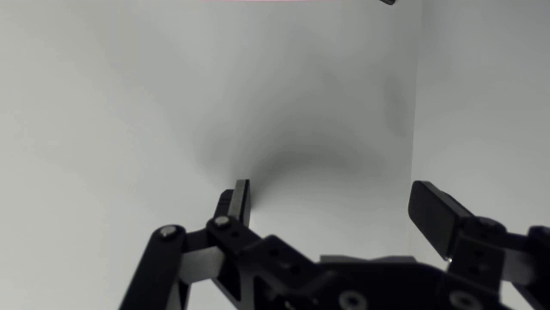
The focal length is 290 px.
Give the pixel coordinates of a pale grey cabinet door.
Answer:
[318,81]

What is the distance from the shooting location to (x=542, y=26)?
0.549m
